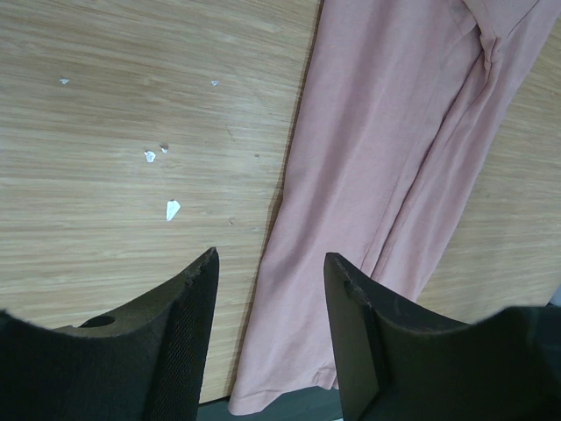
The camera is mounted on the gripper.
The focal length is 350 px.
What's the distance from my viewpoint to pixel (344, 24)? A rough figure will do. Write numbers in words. Two hundred thirty-two millimetres
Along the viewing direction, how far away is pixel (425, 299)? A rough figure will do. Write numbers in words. Four hundred fifty-eight millimetres
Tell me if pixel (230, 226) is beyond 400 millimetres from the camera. No
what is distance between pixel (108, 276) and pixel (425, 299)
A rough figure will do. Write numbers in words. Three hundred eighty-nine millimetres
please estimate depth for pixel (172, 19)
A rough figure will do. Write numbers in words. One hundred eighty-nine millimetres
